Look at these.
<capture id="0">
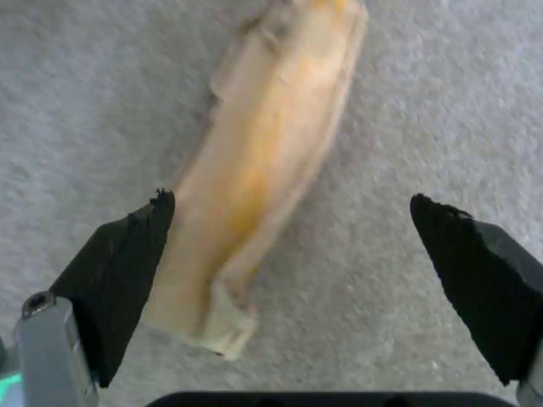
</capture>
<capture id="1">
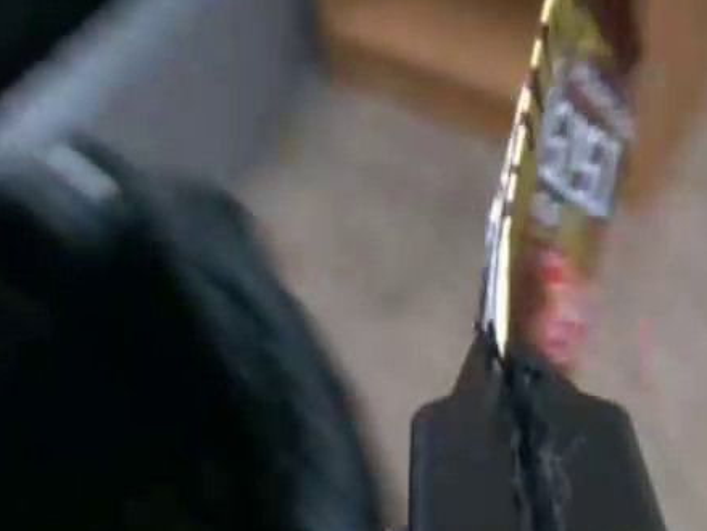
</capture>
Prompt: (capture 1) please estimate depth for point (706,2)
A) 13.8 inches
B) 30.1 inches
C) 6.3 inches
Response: B) 30.1 inches

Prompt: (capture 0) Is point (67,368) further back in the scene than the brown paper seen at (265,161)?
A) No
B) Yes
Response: A) No

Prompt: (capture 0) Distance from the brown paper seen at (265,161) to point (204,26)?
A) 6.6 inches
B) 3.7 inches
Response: B) 3.7 inches

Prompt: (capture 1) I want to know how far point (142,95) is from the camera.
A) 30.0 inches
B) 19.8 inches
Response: A) 30.0 inches

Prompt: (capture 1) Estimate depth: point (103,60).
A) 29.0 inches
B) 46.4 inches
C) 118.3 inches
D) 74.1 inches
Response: A) 29.0 inches

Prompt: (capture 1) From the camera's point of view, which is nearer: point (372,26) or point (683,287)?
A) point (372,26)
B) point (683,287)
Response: B) point (683,287)

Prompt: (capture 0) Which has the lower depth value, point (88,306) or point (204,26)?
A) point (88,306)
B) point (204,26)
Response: A) point (88,306)

